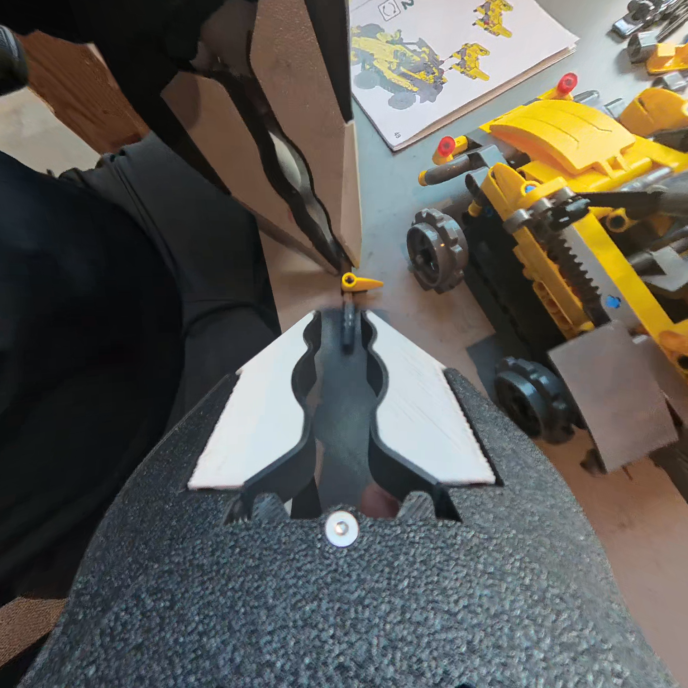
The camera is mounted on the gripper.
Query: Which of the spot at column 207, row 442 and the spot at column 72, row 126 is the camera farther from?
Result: the spot at column 72, row 126
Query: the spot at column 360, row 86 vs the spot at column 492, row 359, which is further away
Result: the spot at column 360, row 86
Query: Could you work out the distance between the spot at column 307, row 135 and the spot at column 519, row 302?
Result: 11.4 centimetres
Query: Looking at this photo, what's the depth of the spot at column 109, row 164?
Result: 32.3 centimetres
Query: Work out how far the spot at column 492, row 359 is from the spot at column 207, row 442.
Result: 13.7 centimetres
